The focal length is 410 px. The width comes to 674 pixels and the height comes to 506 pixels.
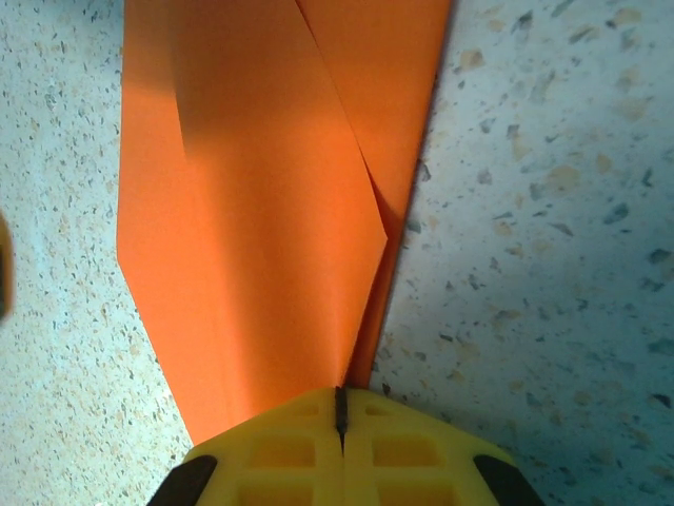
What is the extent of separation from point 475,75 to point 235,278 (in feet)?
0.221

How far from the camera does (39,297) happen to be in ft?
0.599

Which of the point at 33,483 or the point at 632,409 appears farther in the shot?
the point at 33,483

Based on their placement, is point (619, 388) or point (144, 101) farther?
point (144, 101)

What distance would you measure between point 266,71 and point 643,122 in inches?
2.67

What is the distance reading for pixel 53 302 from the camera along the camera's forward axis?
0.575ft

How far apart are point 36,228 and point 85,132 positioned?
0.204 feet

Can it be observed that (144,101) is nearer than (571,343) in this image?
No

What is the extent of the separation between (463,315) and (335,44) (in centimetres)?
5.6

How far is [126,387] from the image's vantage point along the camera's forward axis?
0.152 meters

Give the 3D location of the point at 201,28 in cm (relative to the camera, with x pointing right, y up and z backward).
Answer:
(-3.1, 5.1, -9.2)

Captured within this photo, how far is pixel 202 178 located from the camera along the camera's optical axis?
10.0 centimetres

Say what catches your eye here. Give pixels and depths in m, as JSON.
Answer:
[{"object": "folded layers", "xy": [263, 211], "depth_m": 0.093}]

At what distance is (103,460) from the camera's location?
17.4 cm

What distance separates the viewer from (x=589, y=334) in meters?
0.065

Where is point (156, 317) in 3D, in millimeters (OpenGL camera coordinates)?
(-58, -19, -131)

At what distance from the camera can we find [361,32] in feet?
0.245

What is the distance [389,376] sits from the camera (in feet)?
0.285
